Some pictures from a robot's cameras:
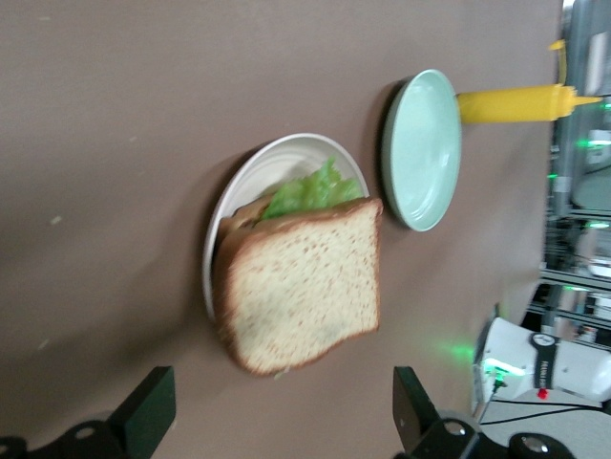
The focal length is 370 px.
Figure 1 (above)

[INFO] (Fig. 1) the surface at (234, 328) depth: 24.0 cm
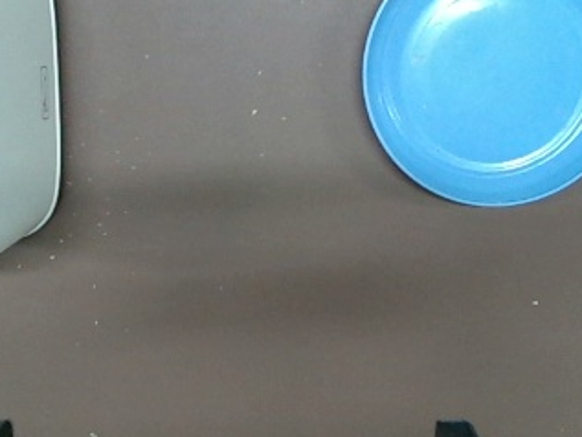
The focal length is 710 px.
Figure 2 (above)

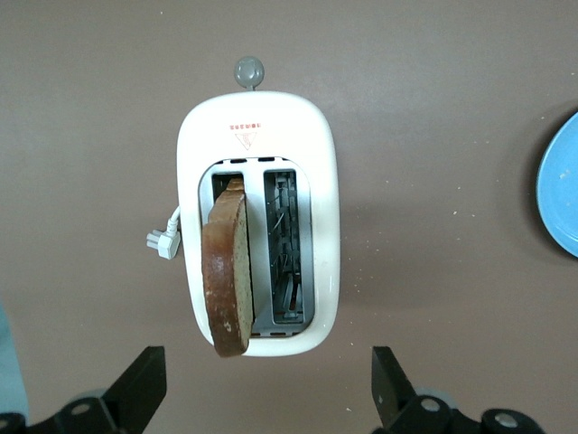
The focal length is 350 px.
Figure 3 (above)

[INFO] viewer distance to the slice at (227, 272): 21.0 cm
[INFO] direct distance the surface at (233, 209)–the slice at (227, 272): 5.1 cm
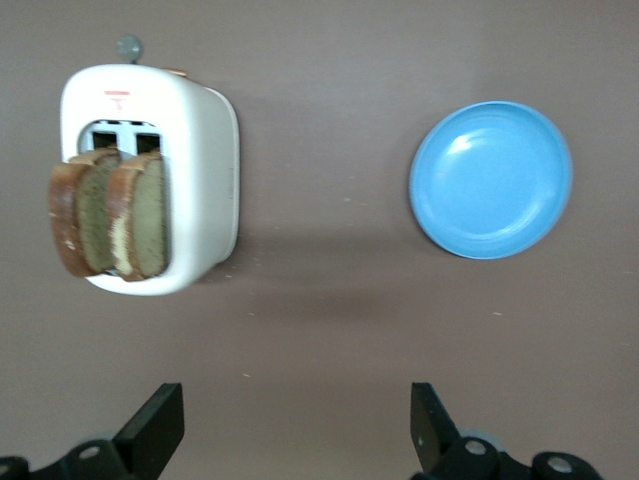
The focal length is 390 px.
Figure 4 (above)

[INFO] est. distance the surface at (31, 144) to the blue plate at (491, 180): 62.0 cm
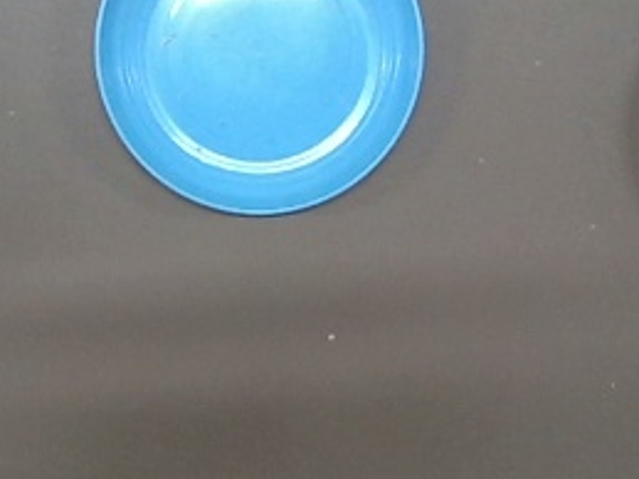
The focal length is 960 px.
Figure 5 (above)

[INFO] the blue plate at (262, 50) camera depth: 58.8 cm
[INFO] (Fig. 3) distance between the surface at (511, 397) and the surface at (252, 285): 41.2 cm
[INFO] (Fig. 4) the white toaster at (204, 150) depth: 38.5 cm
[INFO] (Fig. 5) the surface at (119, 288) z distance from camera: 61.2 cm
